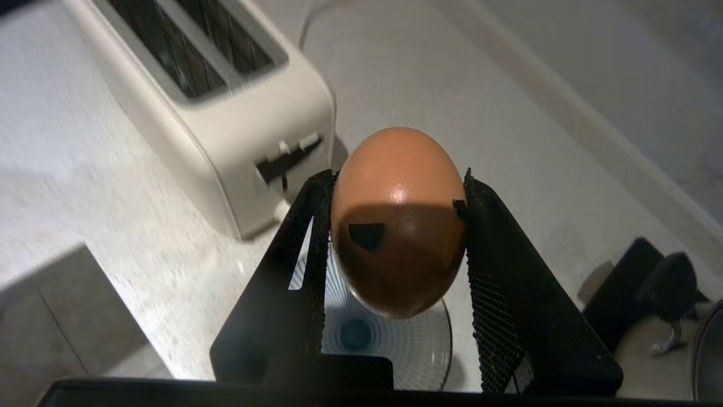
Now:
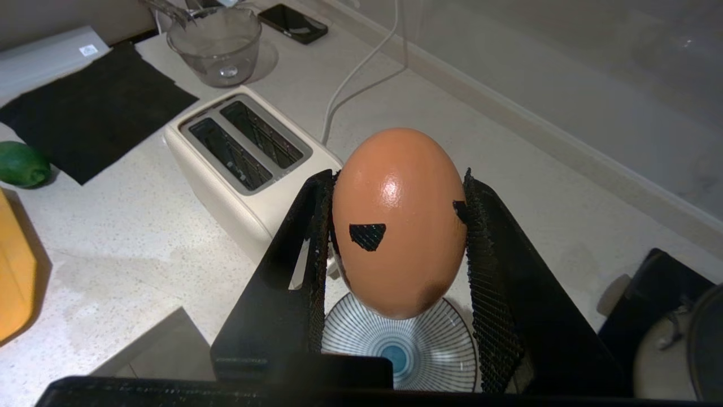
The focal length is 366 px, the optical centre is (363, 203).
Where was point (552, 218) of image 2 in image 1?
[546, 190]
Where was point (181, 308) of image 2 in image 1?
[82, 246]
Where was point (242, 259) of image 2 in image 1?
[174, 191]
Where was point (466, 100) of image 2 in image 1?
[472, 35]
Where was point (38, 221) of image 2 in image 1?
out of view
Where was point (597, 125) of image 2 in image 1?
[617, 92]
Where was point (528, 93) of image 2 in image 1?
[548, 39]
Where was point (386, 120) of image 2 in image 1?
[376, 41]
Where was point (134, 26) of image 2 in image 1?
out of view
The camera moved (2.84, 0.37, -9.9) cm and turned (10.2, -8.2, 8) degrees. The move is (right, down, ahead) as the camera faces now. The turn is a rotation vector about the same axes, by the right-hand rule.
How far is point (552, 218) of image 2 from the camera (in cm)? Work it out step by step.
In image 1: (546, 190)
Lens distortion: small
Corrected for the turn = (546, 190) rotated by (-10.2, 8.2, -8) degrees = (618, 225)
Parallax in x = 618 - 552 = 66 px
Pixels from centre = 618 - 363 = 255 px
Depth = (focal length · move right - pixels from centre · move ahead) / parallax = (366 · 2.84 - 255 · (-9.9)) / 66 = (1039.44 - (-2524.5)) / 66 = 3563.94 / 66 = 54.0 cm
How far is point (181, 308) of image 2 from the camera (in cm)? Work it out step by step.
In image 1: (82, 246)
Lens distortion: small
Corrected for the turn = (82, 246) rotated by (-10.2, 8.2, -8) degrees = (160, 341)
Parallax in y = 341 - 308 = 33 px
Pixels from centre = 341 - 203 = 138 px
Depth = (focal length · move down - pixels from centre · move ahead) / parallax = (366 · 0.37 - 138 · (-9.9)) / 33 = (135.42 - (-1366.2)) / 33 = 1501.62 / 33 = 45.5 cm
